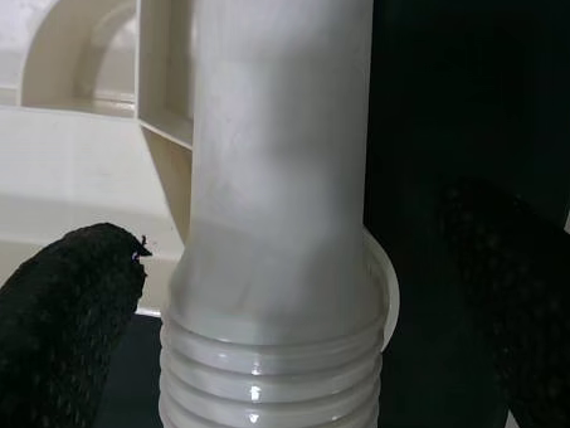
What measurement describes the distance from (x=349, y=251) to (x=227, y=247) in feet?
0.081

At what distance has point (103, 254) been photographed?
0.282 feet

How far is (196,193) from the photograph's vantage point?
0.348ft

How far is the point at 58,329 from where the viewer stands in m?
0.068

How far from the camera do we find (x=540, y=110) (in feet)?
0.486

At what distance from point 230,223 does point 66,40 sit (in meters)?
0.077

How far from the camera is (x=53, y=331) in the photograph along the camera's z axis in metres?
0.066

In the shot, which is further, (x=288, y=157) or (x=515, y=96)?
(x=515, y=96)

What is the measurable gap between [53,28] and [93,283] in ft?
0.283

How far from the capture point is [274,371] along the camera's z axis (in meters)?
0.103

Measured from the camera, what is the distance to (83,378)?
0.238 ft

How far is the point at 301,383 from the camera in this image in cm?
10.3

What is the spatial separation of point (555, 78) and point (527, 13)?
0.020m

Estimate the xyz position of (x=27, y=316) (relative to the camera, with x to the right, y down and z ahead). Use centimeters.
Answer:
(-3.4, 1.3, 6.5)

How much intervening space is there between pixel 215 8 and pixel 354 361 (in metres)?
0.078

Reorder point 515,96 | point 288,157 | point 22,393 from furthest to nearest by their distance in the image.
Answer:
point 515,96
point 288,157
point 22,393

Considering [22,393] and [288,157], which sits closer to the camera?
[22,393]

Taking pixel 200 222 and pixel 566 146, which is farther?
pixel 566 146

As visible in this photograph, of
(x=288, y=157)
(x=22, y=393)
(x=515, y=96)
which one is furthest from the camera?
(x=515, y=96)

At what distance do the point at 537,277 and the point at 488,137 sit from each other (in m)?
0.086

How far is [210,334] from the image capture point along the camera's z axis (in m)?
0.105

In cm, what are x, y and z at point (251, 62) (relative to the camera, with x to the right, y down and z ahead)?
(-0.7, -3.1, 10.2)

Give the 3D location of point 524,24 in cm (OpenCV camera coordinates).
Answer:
(6.5, -5.1, 14.0)
